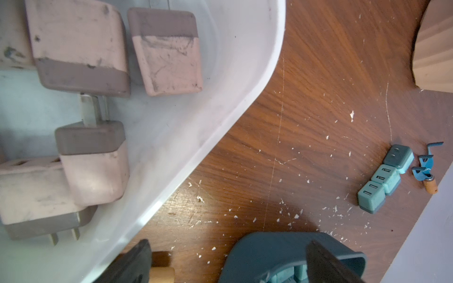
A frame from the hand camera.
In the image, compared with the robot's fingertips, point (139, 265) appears lower.
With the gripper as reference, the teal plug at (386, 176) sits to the right.
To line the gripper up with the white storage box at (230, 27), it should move 0.3 cm to the right and 11.1 cm up.
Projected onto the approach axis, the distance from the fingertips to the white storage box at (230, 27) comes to 8.7 cm.
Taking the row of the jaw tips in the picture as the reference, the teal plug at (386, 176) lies above it.
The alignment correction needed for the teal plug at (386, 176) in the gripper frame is 30.2 cm to the right and 9.0 cm down.
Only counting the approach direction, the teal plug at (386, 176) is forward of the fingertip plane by 18.3 cm.
